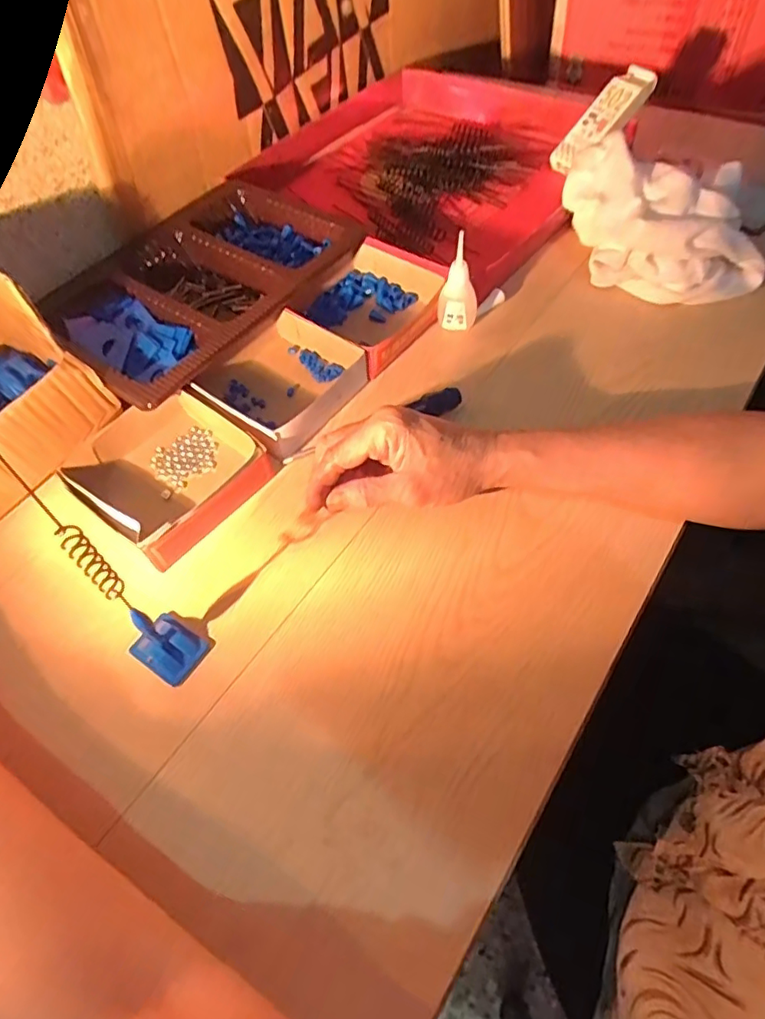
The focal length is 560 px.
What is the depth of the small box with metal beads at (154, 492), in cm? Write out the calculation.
Edge pixels: (105, 523), (226, 418)
Real span ≈ 12.7 cm
Span in pixels = √((226 - 105)² + (523 - 418)²) = 160 px
Depth = focal length · real span / span in pixels = 560 · 12.7 / 160 = 44.5 cm
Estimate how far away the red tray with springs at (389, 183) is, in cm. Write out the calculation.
Edge pixels: (235, 174), (584, 103)
Real span ≈ 42.5 cm
Span in pixels = √((584 - 235)² + (174 - 103)²) = 356 px
Depth = focal length · real span / span in pixels = 560 · 42.5 / 356 = 66.9 cm
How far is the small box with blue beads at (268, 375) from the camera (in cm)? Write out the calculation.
Edge pixels: (334, 333), (241, 428)
Real span ≈ 11.7 cm
Span in pixels = √((334 - 241)² + (428 - 333)²) = 133 px
Depth = focal length · real span / span in pixels = 560 · 11.7 / 133 = 49.3 cm
